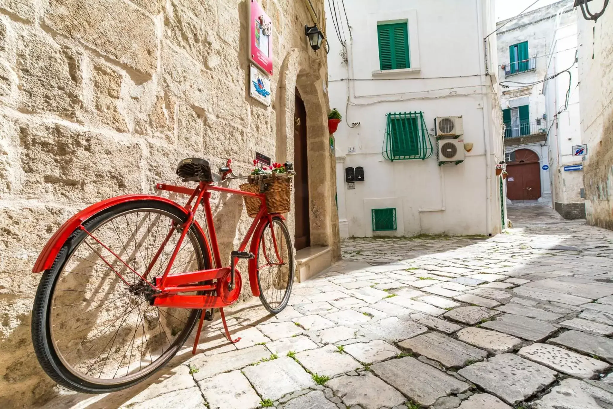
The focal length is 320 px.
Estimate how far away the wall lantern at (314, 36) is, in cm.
414.1
